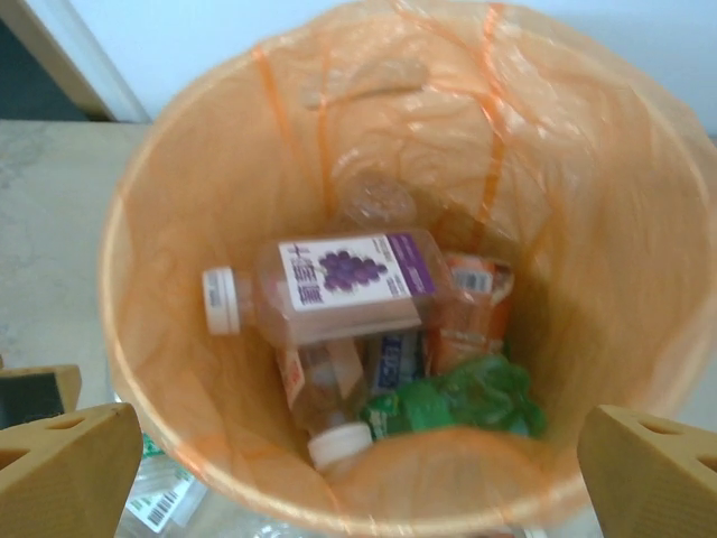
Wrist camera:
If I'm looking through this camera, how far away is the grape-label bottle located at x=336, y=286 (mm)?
271 mm or so.
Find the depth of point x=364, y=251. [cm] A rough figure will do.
Close to 29 cm.
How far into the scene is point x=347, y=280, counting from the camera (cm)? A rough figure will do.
Around 28 cm.
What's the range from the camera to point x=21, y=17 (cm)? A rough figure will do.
Maybe 58 cm.
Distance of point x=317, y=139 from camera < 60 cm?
Yes
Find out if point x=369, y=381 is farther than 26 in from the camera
No
